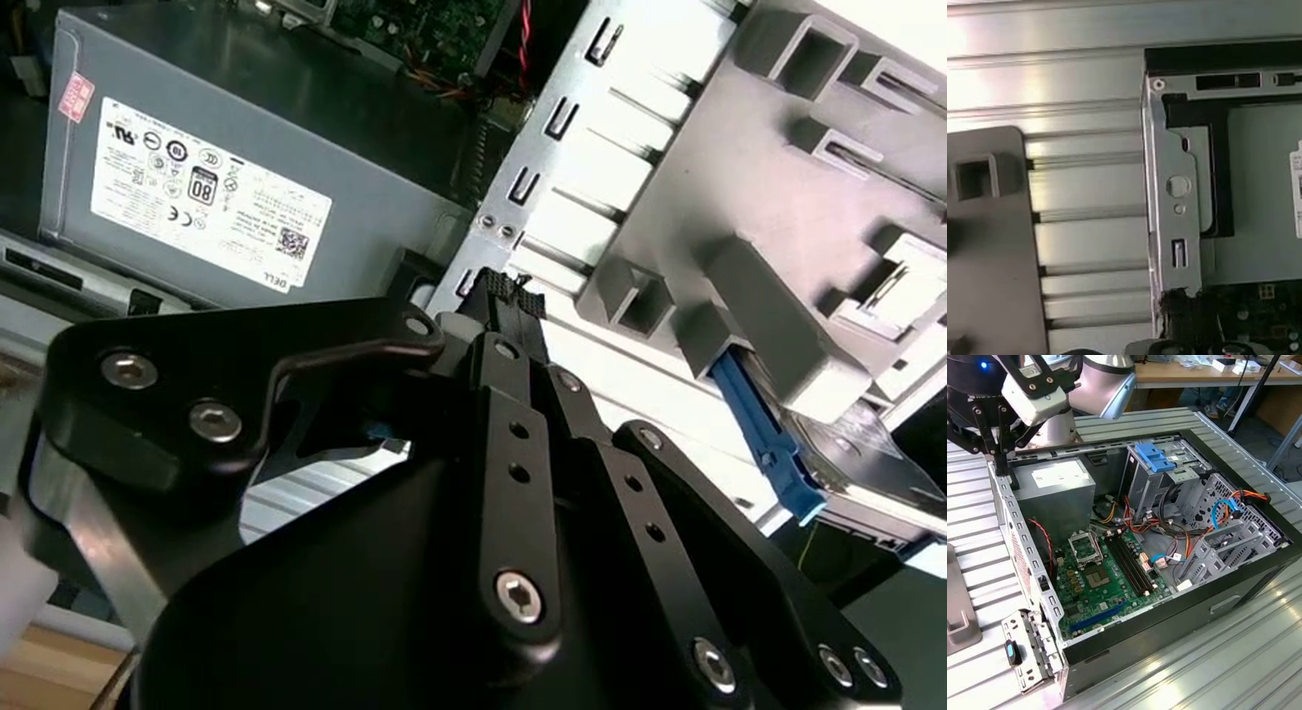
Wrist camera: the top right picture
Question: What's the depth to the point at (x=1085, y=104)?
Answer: Maybe 37.2 centimeters.

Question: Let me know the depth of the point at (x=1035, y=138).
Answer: About 37.5 centimeters from the camera.

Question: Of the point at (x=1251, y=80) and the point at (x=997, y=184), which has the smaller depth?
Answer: The nearer one is the point at (x=1251, y=80).

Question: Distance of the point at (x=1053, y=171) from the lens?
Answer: It's 37.6 centimeters away.

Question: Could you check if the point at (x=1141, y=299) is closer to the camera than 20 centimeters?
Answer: No

